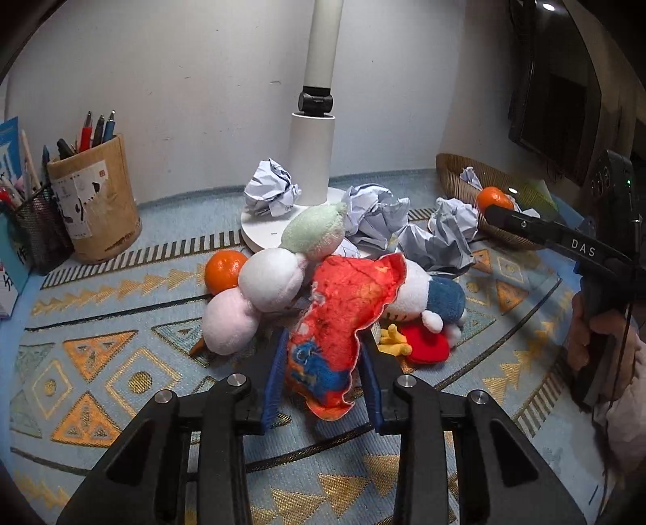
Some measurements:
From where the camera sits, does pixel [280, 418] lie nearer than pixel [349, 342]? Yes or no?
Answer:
no
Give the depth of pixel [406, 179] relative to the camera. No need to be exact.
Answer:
It's 0.52 metres away.
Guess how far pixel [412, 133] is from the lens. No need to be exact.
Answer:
About 0.44 metres from the camera.
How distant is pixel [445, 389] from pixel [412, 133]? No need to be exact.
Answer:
Best guess: 0.48 metres.
